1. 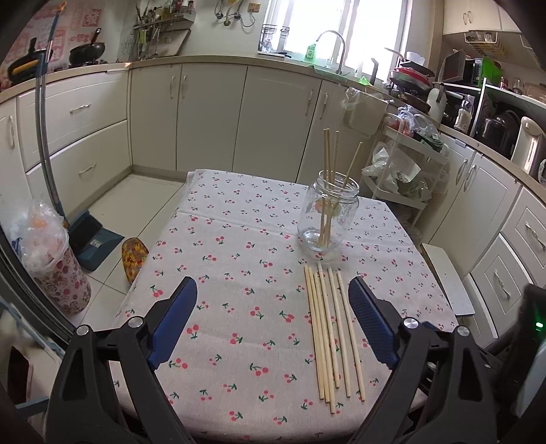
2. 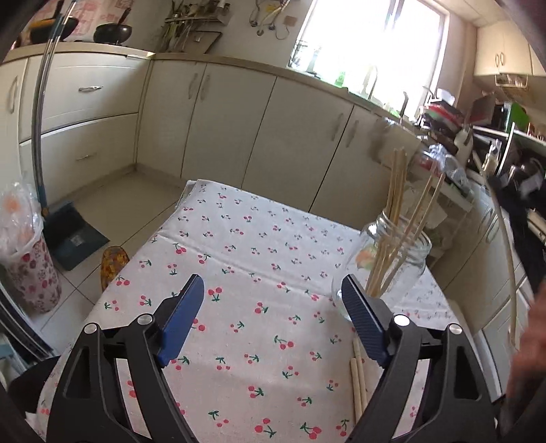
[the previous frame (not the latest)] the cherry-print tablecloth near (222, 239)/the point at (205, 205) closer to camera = cherry-print tablecloth near (222, 239)
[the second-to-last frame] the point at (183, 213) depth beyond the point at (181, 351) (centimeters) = 18.0
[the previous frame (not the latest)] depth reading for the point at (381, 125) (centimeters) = 84.1
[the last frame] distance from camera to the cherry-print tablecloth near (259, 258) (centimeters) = 25.8
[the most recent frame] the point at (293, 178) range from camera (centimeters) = 101.5
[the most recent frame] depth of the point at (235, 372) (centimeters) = 13.0
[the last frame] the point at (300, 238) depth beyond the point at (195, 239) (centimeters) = 8.4
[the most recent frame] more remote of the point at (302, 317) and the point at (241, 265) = point at (241, 265)
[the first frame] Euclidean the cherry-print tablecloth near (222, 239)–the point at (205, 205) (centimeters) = 9.9
